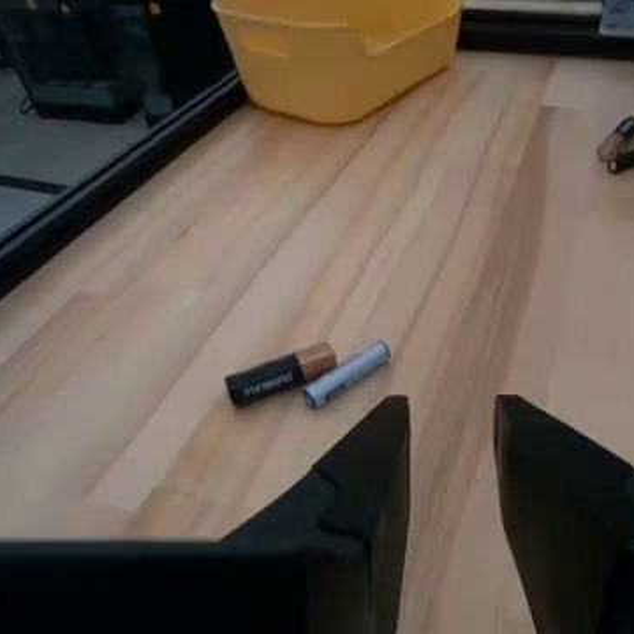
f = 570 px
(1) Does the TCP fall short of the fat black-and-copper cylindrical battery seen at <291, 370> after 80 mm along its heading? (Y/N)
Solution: Y
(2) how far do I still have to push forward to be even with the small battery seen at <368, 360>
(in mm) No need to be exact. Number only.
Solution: 136
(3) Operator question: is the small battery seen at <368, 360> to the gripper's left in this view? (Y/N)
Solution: Y
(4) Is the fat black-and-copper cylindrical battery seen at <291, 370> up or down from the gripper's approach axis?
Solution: down
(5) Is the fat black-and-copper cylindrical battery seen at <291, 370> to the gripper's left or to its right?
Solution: left
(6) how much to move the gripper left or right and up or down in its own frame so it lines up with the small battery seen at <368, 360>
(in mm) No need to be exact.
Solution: 22 to the left; 47 down
